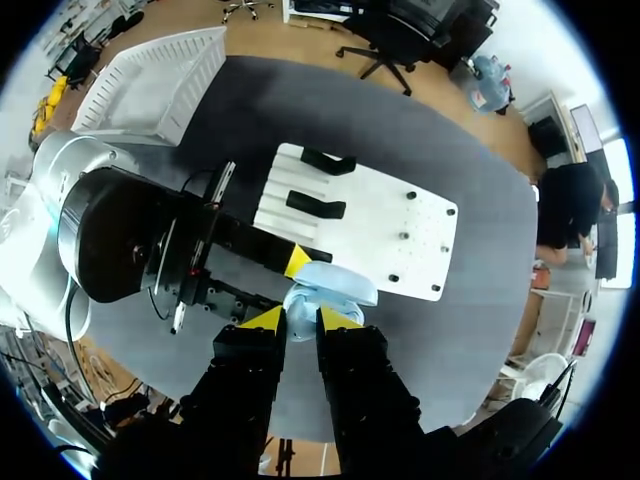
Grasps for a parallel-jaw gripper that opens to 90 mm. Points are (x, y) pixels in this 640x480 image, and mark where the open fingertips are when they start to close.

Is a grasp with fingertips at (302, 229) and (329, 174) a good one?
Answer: No

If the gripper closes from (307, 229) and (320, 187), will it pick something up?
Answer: Yes

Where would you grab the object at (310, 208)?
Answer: [[309, 224], [318, 192]]

